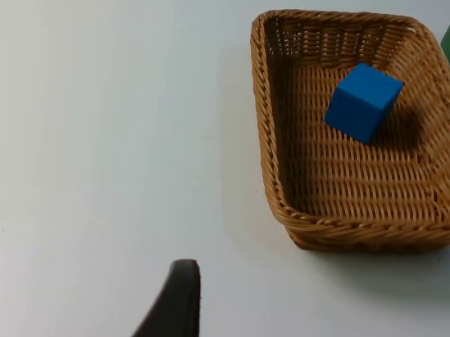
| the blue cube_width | 5.4 centimeters |
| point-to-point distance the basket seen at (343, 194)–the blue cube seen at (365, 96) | 9.9 centimeters |
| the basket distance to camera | 47.7 centimeters |
